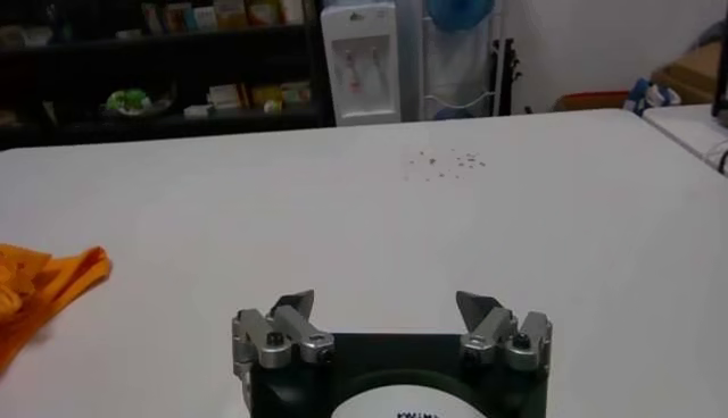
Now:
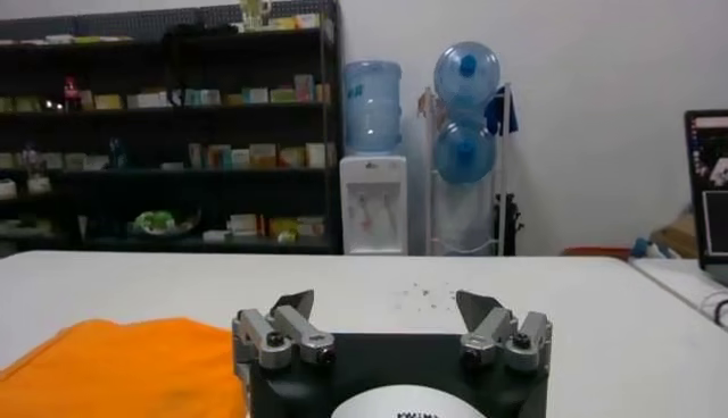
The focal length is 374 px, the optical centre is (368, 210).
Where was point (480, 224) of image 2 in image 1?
[475, 75]
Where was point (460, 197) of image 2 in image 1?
[454, 46]
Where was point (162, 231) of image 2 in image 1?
[139, 111]
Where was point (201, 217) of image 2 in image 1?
[177, 92]
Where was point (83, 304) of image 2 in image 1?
[88, 203]
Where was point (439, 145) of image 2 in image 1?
out of view
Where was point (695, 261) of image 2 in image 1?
[708, 107]
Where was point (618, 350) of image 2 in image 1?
[623, 206]
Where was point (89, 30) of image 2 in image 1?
out of view
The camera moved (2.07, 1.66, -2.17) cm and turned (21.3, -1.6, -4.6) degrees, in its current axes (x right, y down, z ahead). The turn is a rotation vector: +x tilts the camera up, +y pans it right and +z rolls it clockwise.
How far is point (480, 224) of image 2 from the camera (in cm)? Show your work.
In image 1: (475, 75)
Lens distortion: small
With the camera's turn undone = (475, 75) rotated by (-21.3, 1.6, 4.6) degrees = (485, 228)
Disparity in x = 485 - 480 = 5 px, too small to triangulate
Estimated depth ≈ 201.2 cm
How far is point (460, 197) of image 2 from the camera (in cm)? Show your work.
In image 1: (454, 46)
Lens distortion: small
With the camera's turn undone = (454, 46) rotated by (-21.3, 1.6, 4.6) degrees = (464, 201)
Disparity in x = 464 - 460 = 4 px, too small to triangulate
Estimated depth ≈ 199.4 cm
